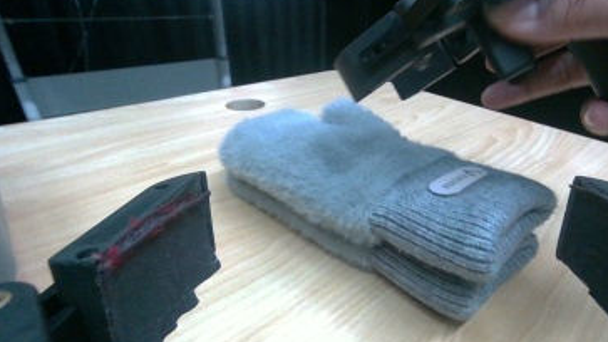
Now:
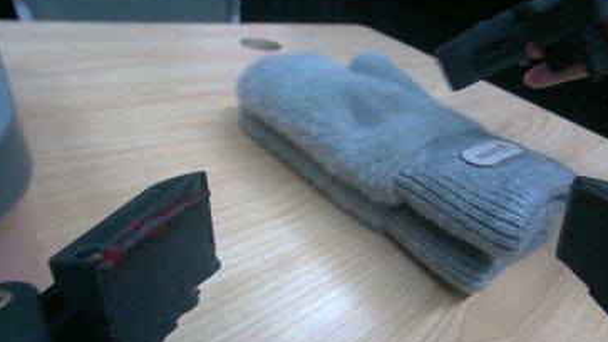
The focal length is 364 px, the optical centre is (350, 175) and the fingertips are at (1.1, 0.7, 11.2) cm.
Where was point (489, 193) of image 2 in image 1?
[456, 221]
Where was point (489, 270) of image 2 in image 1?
[474, 295]
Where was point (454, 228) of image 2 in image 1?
[430, 260]
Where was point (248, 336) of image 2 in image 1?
out of view
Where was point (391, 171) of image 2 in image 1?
[365, 213]
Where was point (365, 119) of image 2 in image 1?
[338, 167]
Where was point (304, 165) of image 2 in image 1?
[290, 217]
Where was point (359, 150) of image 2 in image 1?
[334, 197]
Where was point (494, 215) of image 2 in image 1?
[463, 242]
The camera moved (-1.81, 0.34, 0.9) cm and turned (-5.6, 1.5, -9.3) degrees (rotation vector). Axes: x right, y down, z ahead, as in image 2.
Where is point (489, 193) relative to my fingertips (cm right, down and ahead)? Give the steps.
Match in image 1: (456, 221)
Lens distortion: small
With the camera's turn undone = (456, 221) rotated by (5.6, -1.5, 9.3) degrees = (439, 201)
Disparity in x = 439 - 489 = -50 px
Pixels from centre = 439 - 350 = 89 px
Depth = (focal length * move right - pixels from centre * move ahead) / disparity = (364 * (-1.81) - 89 * 0.9) / (-50) = (-658.84 - 80.1) / (-50) = -738.94 / (-50) = 14.8 cm
Right of the camera = (x - centre x) * depth / focal length = (489 - 350) * 14.8 / 364 = 5.7 cm
Down from the camera = (y - centre y) * depth / focal length = (193 - 175) * 14.8 / 364 = 0.7 cm
From the fingertips = (right, down, depth) - fingertips = (5.7, 0.7, 14.8) - (1.1, 0.7, 11.2) = (4.6, 0.0, 3.6) cm
Would the fingertips close on that exact spot? no
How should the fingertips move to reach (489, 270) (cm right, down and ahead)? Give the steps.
Match in image 1: (474, 295)
Lens distortion: small
With the camera's turn undone = (474, 295) rotated by (5.6, -1.5, 9.3) degrees = (443, 273)
Disparity in x = 443 - 489 = -46 px
Pixels from centre = 443 - 350 = 93 px
Depth = (focal length * move right - pixels from centre * move ahead) / disparity = (364 * (-1.81) - 93 * 0.9) / (-46) = (-658.84 - 83.7) / (-46) = -742.54 / (-46) = 16.1 cm
Right of the camera = (x - centre x) * depth / focal length = (489 - 350) * 16.1 / 364 = 6.1 cm
Down from the camera = (y - centre y) * depth / focal length = (270 - 175) * 16.1 / 364 = 4.2 cm
From the fingertips = (right, down, depth) - fingertips = (6.1, 4.2, 16.1) - (1.1, 0.7, 11.2) = (5.0, 3.5, 4.9) cm
Would the fingertips close on that exact spot? no
